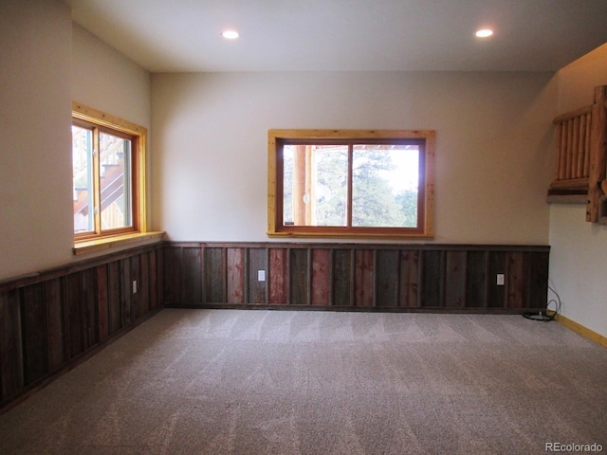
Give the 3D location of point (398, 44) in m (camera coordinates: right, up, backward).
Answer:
(0.92, 1.77, -3.82)

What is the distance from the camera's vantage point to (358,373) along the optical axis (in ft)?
9.97

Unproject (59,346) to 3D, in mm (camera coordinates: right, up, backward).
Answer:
(-1840, -897, -2988)

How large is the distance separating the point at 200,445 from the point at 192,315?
8.40ft

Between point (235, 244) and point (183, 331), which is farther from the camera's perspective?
point (235, 244)

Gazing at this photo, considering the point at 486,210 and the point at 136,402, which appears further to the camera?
the point at 486,210

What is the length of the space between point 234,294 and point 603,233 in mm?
3920

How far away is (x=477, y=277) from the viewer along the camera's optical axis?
473cm

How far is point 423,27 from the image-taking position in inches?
135

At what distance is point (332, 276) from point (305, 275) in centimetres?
32

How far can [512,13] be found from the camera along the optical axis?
3164 millimetres

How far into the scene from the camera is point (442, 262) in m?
4.75

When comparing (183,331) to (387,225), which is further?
(387,225)

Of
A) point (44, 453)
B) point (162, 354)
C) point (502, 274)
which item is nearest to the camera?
point (44, 453)

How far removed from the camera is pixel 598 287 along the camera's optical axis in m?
3.83

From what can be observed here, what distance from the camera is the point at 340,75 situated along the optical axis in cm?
469

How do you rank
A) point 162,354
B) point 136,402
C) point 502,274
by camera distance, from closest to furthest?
point 136,402
point 162,354
point 502,274

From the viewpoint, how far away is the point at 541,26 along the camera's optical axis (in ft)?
11.1

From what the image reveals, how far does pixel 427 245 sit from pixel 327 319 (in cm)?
148

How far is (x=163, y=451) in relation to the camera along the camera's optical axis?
207 cm

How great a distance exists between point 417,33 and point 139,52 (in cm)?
277

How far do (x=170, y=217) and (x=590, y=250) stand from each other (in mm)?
4615

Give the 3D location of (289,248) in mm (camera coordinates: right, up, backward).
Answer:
(-167, -259, -4820)
